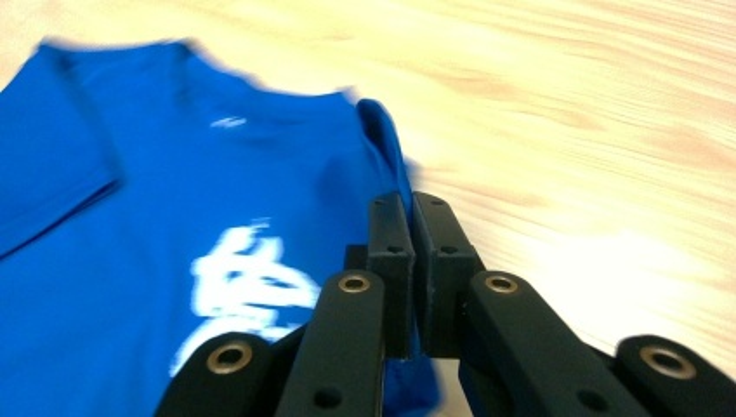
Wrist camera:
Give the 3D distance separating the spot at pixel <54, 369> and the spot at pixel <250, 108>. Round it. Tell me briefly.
Straight line: 16 cm.
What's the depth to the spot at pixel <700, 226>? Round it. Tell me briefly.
Roughly 18 cm.
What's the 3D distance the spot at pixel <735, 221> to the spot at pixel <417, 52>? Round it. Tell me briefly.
approx 19 cm
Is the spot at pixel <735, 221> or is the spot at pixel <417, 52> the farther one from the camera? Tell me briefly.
Farther: the spot at pixel <417, 52>
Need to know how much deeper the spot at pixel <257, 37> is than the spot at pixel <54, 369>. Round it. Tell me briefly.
The gap is 8 cm.
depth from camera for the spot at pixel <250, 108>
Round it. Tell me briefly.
Maybe 23 cm.
